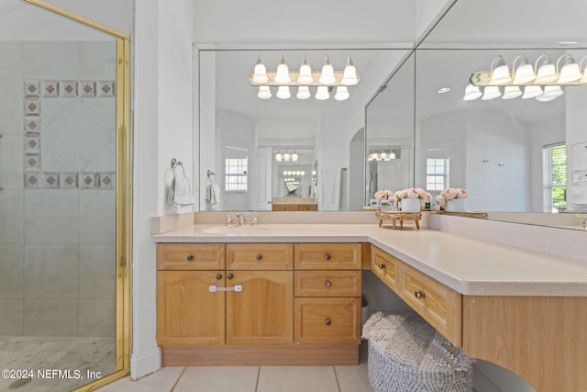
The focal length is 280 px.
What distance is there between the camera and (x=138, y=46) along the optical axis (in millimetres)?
1689

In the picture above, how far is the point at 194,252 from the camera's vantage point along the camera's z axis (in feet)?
5.60

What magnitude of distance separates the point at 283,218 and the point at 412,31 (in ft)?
5.93

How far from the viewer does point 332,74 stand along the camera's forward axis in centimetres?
233

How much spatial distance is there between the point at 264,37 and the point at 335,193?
138cm

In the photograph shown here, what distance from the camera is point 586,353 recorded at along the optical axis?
769 mm

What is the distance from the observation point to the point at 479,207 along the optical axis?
160 centimetres

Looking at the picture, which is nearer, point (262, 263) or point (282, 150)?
point (262, 263)

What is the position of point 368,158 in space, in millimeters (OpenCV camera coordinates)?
(615, -309, 2338)

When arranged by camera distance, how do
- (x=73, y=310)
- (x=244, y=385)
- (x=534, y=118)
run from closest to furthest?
1. (x=534, y=118)
2. (x=244, y=385)
3. (x=73, y=310)

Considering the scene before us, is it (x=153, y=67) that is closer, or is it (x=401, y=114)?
(x=153, y=67)

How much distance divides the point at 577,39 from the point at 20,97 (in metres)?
3.00

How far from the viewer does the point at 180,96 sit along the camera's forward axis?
207cm

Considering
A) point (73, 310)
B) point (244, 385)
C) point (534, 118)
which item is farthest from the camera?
point (73, 310)

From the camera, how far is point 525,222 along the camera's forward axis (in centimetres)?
130

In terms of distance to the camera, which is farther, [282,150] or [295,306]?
[282,150]

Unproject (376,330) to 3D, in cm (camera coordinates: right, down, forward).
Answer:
(44, 71, 151)

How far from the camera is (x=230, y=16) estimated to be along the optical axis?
7.49ft

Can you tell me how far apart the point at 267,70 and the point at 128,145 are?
124 cm

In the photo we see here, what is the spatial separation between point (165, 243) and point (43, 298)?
1070mm

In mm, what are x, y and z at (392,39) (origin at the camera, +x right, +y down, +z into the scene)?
(788, -1246, 2271)

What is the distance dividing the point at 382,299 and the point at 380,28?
7.07ft

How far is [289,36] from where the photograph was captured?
2.28 meters
